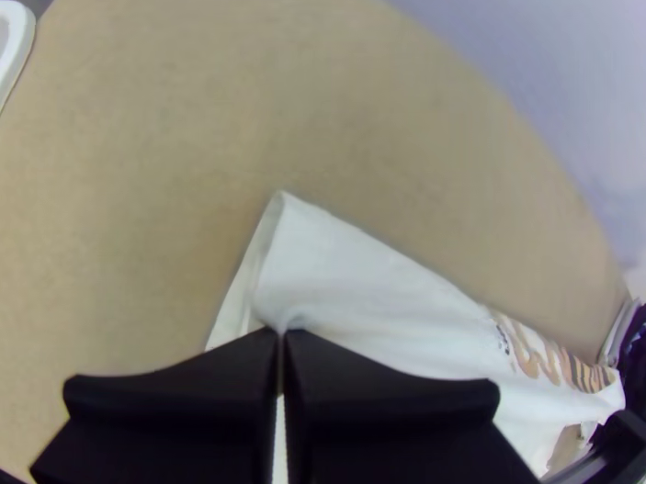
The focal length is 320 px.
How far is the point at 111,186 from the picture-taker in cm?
14.7

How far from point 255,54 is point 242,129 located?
0.176ft

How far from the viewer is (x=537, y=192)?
27.9cm

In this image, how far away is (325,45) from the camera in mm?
189

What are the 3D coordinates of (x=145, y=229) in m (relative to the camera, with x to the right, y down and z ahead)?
(-0.098, -0.008, 0.156)

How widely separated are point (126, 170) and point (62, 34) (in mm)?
123

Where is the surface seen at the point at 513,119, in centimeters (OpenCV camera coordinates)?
(19.7, -12.2, 26.3)

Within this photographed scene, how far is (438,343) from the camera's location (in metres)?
0.218

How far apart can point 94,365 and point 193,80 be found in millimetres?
186

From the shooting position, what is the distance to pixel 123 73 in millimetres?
144

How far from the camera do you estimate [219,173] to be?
6.67 inches

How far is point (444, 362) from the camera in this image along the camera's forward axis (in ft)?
0.725

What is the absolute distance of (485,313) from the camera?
0.244 meters

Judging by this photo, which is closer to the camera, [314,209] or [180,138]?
[180,138]

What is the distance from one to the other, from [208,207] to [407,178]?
0.439ft

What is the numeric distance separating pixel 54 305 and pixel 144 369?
0.069 m

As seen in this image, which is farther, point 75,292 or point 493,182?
point 493,182

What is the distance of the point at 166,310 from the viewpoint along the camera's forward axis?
0.162m

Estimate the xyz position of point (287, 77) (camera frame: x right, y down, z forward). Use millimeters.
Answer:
(-20, -104, 181)

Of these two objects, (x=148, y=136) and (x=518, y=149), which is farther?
(x=518, y=149)

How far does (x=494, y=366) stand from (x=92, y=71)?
39.1cm
